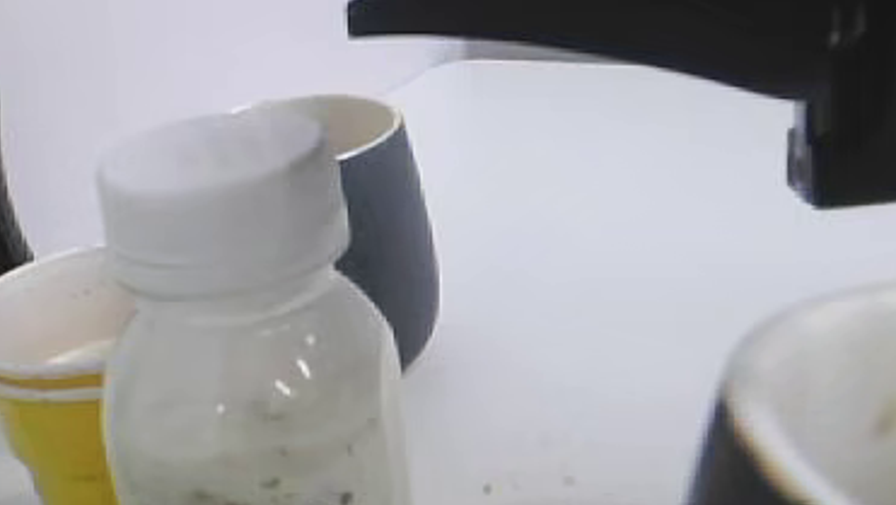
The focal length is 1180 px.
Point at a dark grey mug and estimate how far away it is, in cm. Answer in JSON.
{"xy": [382, 223], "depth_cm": 38.6}
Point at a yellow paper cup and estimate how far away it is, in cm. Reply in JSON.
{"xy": [61, 433], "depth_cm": 27.5}
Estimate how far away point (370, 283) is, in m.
0.387
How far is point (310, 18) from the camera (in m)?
0.659
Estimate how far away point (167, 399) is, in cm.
19.5
